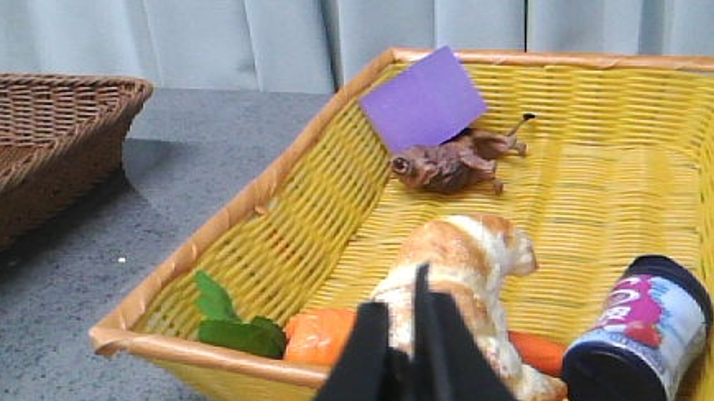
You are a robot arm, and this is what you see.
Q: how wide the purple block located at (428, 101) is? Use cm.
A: 5.6 cm
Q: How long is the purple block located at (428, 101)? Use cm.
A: 7.9 cm
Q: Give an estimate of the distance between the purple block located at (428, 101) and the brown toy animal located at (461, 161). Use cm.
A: 5.3 cm
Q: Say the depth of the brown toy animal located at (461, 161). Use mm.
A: 552 mm
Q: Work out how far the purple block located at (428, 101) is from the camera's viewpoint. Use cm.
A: 57.4 cm
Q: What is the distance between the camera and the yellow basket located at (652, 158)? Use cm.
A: 59.2 cm
